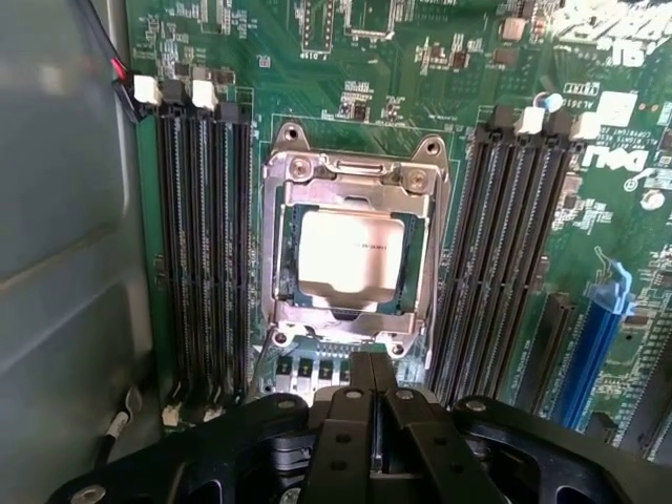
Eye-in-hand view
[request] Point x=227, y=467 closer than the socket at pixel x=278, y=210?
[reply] Yep.
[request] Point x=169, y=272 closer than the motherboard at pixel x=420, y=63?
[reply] Nope.
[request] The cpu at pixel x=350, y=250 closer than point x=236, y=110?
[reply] Nope.
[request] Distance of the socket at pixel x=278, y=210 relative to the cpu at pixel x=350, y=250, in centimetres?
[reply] Estimated: 3.4 centimetres.
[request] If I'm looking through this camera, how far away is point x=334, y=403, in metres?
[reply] Point x=334, y=403 sits about 0.107 metres away.
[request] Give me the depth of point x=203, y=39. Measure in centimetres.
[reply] Somewhere near 15.4 centimetres.
